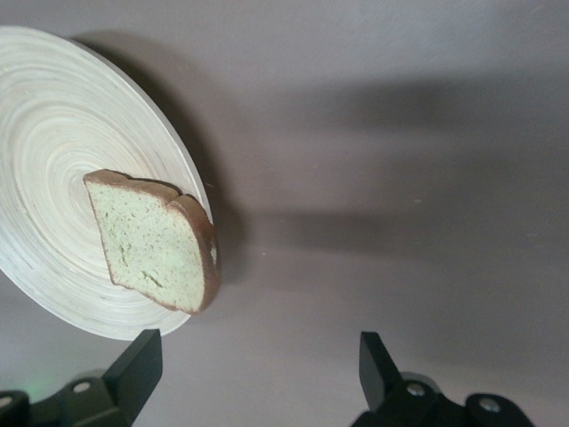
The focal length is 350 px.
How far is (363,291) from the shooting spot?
0.30 metres

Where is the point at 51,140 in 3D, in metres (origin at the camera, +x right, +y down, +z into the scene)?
(-0.221, -0.069, 0.320)

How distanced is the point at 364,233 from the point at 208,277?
12.9cm

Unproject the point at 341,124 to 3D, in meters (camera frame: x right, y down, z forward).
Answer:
(0.040, -0.065, 0.248)

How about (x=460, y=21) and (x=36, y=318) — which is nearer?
(x=460, y=21)

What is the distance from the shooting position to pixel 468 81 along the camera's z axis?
21.4 cm

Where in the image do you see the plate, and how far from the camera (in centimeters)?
(53, 160), 33.0 centimeters

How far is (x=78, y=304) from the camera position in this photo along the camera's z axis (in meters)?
0.38

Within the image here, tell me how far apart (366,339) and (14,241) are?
1.331ft

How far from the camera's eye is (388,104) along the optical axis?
0.23 meters

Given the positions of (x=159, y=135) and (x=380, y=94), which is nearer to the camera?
(x=380, y=94)

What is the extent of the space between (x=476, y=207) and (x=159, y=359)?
0.22m

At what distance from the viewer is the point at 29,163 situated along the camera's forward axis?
0.34 metres

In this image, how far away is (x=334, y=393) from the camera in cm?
35.9

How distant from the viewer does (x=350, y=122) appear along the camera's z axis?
0.805ft

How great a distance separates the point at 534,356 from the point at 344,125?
0.24 meters

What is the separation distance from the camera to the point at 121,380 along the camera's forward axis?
11.4cm
